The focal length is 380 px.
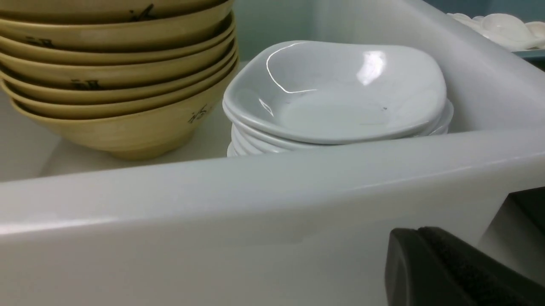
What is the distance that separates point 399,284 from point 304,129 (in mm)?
126

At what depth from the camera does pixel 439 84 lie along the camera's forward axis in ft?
0.710

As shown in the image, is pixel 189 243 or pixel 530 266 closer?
pixel 189 243

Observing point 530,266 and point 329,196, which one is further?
point 530,266

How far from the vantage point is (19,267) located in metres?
0.126

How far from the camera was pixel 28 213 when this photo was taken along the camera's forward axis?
121 mm

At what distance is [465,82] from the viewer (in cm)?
22.3

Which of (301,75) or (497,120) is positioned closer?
(497,120)

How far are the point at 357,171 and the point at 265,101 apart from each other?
0.119 meters

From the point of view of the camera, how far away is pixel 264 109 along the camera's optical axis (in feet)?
0.777

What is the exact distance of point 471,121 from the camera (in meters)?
0.219

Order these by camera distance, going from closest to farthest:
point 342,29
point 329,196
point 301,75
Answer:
point 329,196 → point 301,75 → point 342,29

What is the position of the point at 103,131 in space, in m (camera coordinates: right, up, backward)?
(-0.138, 0.022, -0.311)

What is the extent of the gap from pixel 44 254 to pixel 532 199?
334 mm

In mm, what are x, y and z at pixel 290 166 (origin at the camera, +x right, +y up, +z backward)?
(6, -3, -137)

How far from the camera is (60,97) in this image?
29.3 centimetres

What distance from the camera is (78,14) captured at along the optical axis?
264 millimetres

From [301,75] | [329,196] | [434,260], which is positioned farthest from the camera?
[301,75]

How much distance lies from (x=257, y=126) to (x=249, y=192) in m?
0.077

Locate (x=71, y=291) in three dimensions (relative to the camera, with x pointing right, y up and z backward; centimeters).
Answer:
(-7.3, -4.9, -14.0)

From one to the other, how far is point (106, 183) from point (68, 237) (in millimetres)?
21

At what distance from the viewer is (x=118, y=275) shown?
0.137 metres

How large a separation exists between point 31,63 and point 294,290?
0.246m
